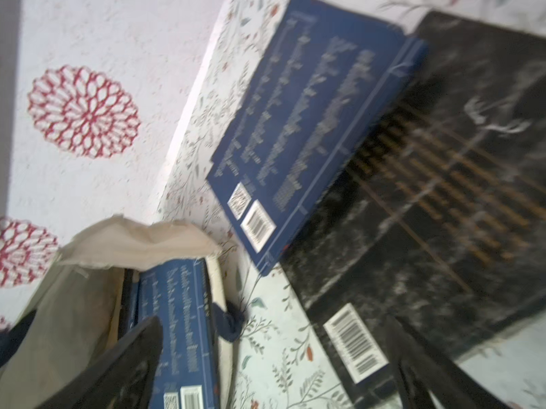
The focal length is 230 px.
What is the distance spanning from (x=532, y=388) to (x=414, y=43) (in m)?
0.17

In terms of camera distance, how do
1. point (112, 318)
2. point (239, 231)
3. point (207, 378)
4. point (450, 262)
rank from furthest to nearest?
1. point (112, 318)
2. point (207, 378)
3. point (239, 231)
4. point (450, 262)

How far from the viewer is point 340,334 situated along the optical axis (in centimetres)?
16.6

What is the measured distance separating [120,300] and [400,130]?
0.47m

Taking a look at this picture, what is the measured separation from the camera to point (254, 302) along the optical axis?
270mm

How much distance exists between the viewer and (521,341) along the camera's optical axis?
11.3 cm

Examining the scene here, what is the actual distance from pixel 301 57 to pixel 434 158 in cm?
11.7

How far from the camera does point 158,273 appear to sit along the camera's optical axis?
33.7 centimetres

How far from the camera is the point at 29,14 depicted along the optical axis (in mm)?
348

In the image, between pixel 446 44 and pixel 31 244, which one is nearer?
pixel 446 44

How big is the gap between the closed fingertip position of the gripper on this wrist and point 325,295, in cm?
9.2

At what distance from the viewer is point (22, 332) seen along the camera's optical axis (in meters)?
0.20

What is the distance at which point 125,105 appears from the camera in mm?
477

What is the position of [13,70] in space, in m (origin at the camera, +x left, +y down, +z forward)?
(0.427, -0.206, 0.375)

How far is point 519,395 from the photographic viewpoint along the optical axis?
112mm

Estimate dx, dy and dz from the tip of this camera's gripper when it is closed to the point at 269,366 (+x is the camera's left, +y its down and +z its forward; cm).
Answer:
(0.5, 10.7, 14.3)

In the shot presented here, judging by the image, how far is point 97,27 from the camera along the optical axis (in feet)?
1.28

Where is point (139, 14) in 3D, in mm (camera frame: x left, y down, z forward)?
(239, -318, 406)

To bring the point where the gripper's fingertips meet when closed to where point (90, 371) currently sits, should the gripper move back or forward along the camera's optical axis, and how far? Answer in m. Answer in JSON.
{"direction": "back", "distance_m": 0.029}

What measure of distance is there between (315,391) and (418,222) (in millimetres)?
157

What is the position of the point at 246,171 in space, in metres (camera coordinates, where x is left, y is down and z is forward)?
(0.024, -0.029, 0.215)

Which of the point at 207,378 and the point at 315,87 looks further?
the point at 207,378

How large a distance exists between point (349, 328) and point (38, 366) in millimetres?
324

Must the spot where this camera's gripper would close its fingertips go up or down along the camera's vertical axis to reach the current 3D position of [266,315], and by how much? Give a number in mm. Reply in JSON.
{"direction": "down", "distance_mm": 64}

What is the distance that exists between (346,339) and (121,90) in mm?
554

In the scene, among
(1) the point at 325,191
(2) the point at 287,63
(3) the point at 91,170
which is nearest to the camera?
(1) the point at 325,191

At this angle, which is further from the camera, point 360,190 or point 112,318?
point 112,318
